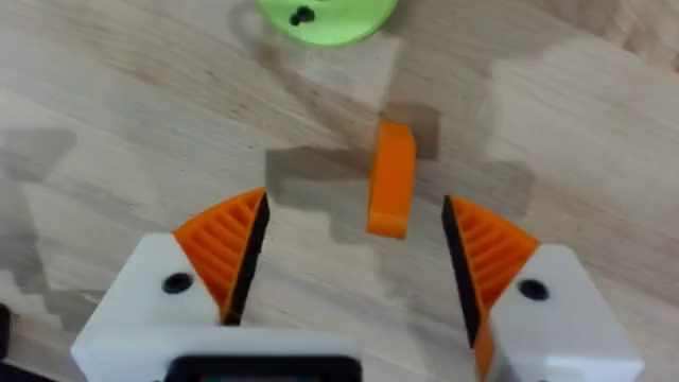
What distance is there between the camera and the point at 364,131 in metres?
0.264

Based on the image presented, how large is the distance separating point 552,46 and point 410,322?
0.733ft

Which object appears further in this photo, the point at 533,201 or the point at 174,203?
the point at 174,203

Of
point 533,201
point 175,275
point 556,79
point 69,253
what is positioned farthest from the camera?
point 69,253

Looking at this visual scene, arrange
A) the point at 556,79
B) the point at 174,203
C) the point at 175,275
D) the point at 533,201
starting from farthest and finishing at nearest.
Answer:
1. the point at 174,203
2. the point at 533,201
3. the point at 556,79
4. the point at 175,275

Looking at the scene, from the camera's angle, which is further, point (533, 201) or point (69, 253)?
point (69, 253)

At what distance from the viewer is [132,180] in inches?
11.37

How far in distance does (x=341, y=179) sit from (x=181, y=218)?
126 millimetres

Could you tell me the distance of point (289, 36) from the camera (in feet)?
0.765

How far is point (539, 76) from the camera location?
0.803 feet

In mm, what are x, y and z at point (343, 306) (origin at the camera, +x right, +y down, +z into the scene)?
(-1, 98, 313)

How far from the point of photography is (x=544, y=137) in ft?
0.842

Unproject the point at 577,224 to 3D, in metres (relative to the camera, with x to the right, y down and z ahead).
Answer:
(0.166, 0.028, 0.275)

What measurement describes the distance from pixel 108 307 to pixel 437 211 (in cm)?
20.9

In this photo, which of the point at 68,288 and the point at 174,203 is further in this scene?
the point at 68,288

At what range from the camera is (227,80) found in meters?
0.259

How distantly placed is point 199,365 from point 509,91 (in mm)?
231

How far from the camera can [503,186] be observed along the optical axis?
10.63 inches

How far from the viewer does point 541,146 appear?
0.850ft

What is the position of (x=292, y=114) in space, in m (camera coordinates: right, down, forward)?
(-0.035, -0.048, 0.263)

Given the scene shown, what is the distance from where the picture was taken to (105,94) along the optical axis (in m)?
0.268

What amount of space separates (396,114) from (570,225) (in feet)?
0.487

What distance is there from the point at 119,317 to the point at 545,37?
0.264 metres
